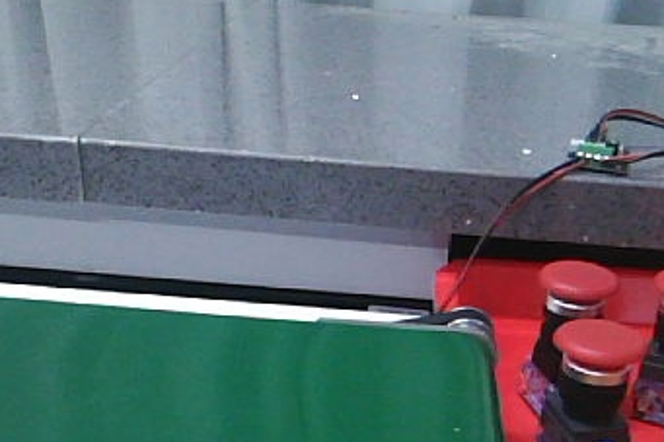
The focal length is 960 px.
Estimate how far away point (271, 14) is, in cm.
97.5
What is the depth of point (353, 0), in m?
1.16
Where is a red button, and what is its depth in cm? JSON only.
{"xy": [594, 343], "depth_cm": 39.7}
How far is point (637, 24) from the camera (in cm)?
114.9
